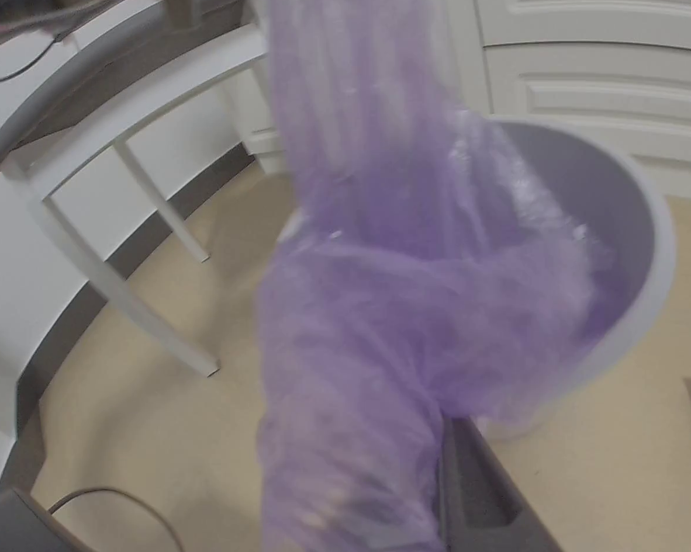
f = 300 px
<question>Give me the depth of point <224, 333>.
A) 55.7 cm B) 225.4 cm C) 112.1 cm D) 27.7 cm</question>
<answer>A) 55.7 cm</answer>
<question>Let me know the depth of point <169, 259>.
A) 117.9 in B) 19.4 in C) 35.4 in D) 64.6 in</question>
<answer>C) 35.4 in</answer>
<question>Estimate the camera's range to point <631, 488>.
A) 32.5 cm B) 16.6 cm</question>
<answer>B) 16.6 cm</answer>
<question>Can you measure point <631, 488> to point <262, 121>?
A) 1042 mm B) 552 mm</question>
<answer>A) 1042 mm</answer>
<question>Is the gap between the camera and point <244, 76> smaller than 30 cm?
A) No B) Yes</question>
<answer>A) No</answer>
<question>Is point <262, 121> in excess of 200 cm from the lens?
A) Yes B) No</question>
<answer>B) No</answer>
